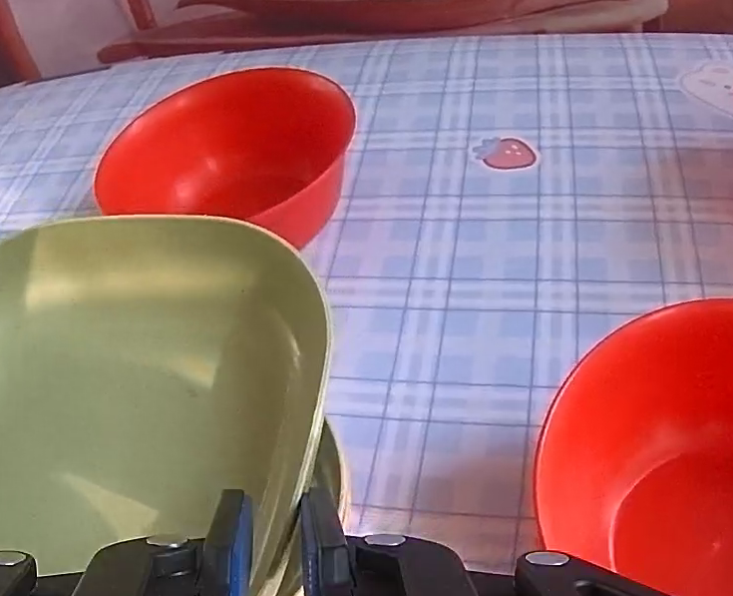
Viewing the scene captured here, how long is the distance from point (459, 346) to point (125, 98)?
0.309m

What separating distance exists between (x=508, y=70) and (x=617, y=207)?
0.129m

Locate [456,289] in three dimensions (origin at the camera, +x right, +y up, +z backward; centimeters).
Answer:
(3.7, 0.4, -30.3)

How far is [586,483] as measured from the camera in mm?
208

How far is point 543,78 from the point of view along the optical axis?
15.60 inches

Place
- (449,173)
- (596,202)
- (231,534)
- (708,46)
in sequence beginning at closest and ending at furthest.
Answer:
(231,534) < (596,202) < (449,173) < (708,46)

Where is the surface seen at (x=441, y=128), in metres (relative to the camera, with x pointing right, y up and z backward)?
(0.039, 0.087, -0.378)

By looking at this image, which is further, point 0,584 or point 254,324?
point 254,324

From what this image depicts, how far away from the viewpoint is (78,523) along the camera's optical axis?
17.0 centimetres

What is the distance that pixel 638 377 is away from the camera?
0.706ft

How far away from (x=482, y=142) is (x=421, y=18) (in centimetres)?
22.4

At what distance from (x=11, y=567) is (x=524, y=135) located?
327 millimetres

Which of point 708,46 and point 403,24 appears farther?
point 403,24

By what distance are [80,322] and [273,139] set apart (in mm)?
179

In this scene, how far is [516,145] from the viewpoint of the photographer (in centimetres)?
35.8

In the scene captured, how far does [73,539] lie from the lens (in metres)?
0.167

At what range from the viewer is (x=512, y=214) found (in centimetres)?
32.6

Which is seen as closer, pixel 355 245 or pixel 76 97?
pixel 355 245

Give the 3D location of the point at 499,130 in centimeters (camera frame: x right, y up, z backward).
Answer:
(6.8, 8.5, -36.9)

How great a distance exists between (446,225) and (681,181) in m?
0.113

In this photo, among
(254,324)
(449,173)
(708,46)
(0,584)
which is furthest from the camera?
(708,46)

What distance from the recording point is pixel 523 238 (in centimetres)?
31.5

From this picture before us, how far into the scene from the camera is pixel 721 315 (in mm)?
210
